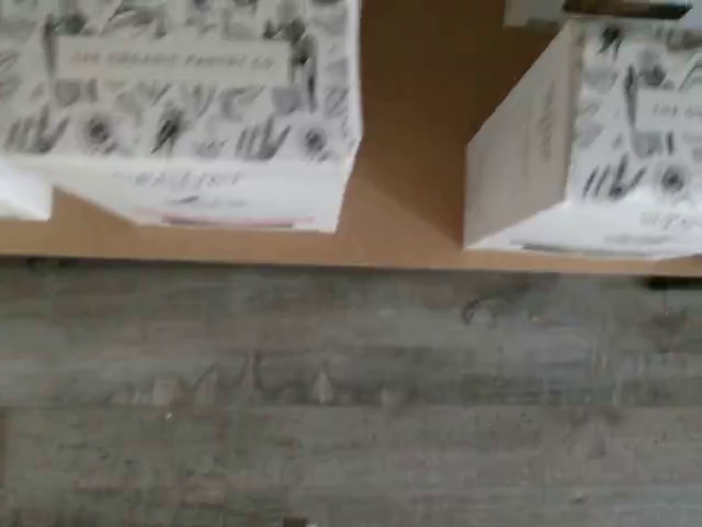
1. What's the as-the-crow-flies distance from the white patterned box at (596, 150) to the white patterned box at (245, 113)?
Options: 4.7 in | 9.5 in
4.7 in
